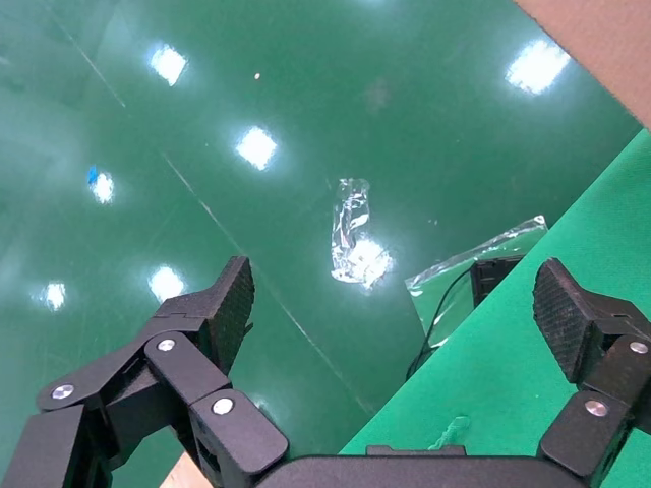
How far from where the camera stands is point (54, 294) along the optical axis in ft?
2.17

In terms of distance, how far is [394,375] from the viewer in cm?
34.4

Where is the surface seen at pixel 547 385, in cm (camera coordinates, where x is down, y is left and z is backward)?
(9.2, -14.4, -27.1)

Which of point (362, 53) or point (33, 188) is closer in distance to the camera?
point (362, 53)

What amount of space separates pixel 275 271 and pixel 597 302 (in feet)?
1.12

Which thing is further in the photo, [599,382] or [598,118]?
[598,118]

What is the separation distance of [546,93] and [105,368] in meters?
0.32

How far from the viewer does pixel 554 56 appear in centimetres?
30.2

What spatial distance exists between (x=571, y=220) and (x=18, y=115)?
88.4 centimetres

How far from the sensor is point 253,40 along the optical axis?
0.51 metres

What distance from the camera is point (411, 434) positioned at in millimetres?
321

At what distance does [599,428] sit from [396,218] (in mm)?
295

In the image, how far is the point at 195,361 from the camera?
0.10 m

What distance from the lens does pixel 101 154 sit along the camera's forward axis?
0.65 m

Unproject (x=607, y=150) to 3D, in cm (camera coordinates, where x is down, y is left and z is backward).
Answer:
(-6.1, -18.5, -27.3)

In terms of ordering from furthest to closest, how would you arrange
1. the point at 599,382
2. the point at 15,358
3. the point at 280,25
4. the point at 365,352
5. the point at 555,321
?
1. the point at 15,358
2. the point at 280,25
3. the point at 365,352
4. the point at 555,321
5. the point at 599,382

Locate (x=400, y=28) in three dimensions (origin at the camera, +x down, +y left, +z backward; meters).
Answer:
(-0.191, -0.067, -0.388)

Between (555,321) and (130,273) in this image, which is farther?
(130,273)

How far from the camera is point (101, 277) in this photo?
60.9 centimetres

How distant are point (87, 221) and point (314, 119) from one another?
15.40 inches

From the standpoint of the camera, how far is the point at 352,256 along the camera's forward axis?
38.4cm

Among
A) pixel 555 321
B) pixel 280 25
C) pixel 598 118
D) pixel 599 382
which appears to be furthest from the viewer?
pixel 280 25

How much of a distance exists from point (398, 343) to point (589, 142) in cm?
19.9
